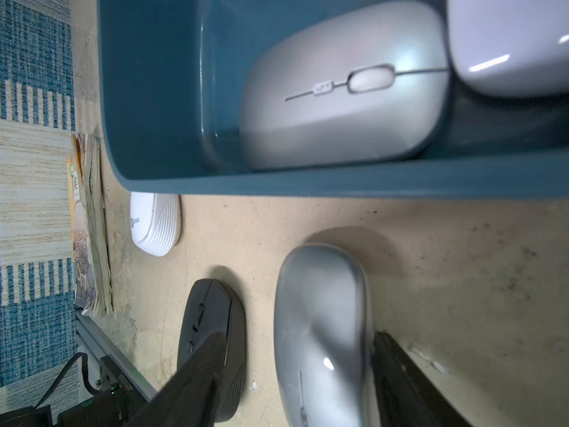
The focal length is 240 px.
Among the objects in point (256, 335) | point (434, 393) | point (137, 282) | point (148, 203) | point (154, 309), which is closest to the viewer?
point (434, 393)

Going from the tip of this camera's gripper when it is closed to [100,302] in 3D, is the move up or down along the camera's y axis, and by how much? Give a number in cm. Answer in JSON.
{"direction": "down", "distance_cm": 7.4}

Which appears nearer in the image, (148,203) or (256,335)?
(256,335)

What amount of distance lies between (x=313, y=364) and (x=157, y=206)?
0.181 meters

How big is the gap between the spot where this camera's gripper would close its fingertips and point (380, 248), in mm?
54

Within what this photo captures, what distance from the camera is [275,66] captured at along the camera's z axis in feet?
0.369

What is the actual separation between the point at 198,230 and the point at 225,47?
0.136 m

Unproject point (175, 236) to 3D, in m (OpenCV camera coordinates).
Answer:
(-0.099, 0.019, 0.225)

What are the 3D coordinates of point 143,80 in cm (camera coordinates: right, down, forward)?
(-9.4, -8.3, 16.5)

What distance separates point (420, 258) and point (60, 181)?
68.3cm

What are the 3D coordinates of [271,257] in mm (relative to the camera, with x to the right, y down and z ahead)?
(-8, 27, 158)

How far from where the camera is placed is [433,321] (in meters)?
0.097

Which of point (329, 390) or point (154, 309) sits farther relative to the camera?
point (154, 309)

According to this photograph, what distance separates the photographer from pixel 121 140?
15.4cm

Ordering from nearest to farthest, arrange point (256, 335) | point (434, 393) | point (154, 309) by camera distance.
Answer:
point (434, 393)
point (256, 335)
point (154, 309)

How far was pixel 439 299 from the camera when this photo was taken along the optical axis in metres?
0.095

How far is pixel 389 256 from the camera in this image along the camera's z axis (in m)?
0.108

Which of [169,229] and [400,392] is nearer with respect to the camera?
[400,392]

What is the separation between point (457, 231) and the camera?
0.090m

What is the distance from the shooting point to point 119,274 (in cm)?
36.2

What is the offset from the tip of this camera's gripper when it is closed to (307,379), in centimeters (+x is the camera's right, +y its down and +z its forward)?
(0.3, 1.3, 0.2)

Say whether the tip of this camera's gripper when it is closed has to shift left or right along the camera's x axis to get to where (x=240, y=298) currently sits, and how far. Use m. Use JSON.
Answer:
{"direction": "left", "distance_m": 0.039}

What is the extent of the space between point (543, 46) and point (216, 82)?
0.179m

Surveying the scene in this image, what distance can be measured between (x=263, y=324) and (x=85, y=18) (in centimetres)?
55.8

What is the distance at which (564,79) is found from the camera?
6.0 centimetres

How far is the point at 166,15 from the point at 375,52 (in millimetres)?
163

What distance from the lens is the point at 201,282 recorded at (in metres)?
0.187
